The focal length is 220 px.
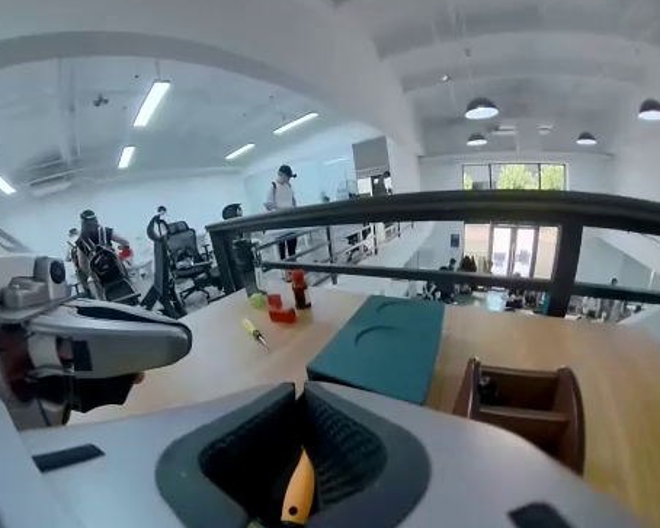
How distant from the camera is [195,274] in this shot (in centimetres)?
249.9

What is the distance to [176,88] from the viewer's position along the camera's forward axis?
8.256 feet

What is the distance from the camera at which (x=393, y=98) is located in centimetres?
367.2

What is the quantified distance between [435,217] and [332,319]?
389mm

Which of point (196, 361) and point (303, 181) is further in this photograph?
point (303, 181)

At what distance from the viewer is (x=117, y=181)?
3605 millimetres

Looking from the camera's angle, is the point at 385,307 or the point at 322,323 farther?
the point at 322,323

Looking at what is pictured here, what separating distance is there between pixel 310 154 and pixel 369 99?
269.9 centimetres

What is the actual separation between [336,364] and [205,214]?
247.68 inches

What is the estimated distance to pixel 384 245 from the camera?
13.142 feet

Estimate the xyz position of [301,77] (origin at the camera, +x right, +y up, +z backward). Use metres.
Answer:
(-0.200, 1.672, -1.646)

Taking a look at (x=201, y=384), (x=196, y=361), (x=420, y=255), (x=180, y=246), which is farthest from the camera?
(x=420, y=255)

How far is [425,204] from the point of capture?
0.581m

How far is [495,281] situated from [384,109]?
3848mm

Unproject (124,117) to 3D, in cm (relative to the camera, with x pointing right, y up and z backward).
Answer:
(-341.7, 265.0, -242.7)

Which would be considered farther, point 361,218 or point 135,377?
point 361,218

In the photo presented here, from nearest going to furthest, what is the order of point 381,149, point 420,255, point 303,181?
point 381,149 < point 303,181 < point 420,255

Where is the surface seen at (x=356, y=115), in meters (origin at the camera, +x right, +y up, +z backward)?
(0.416, 2.040, -2.766)

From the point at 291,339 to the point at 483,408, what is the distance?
381 millimetres

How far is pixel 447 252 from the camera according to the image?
6.283m

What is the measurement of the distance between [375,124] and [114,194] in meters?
5.716

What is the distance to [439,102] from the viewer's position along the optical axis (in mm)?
4381

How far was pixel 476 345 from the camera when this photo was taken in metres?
0.367
